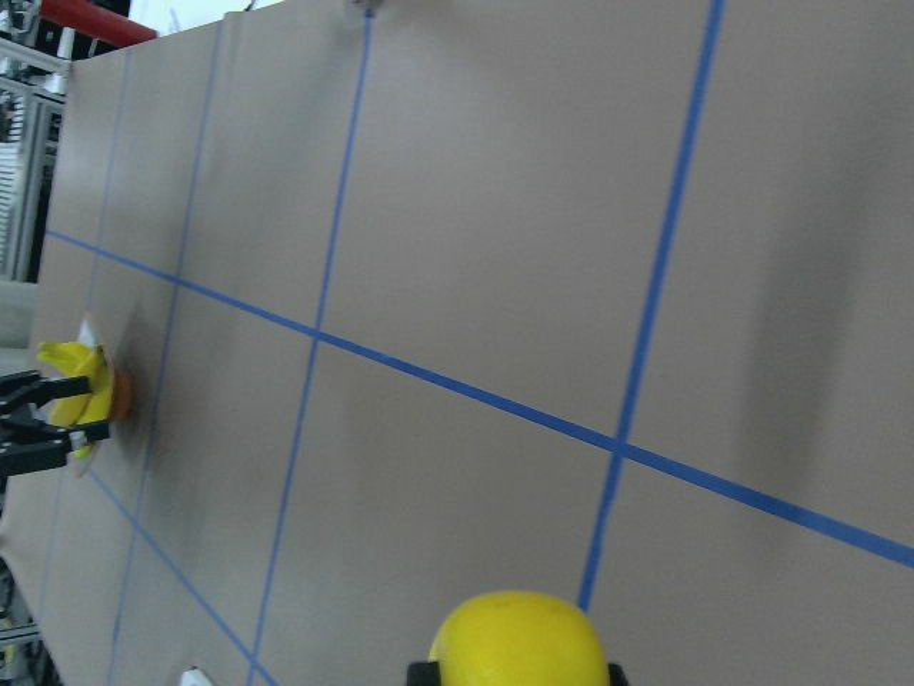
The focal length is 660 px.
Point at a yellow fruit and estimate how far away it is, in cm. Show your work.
Pixel: (509, 636)
Edges: (436, 638), (597, 638)
Span in the image = 597 - 436 = 161 px
Physical span: about 3.9 cm
Depth = focal length * physical span / span in the image = 660 * 3.9 / 161 = 16.0 cm
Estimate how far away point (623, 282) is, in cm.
44.1
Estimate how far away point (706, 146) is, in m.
0.411
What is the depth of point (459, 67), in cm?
57.7
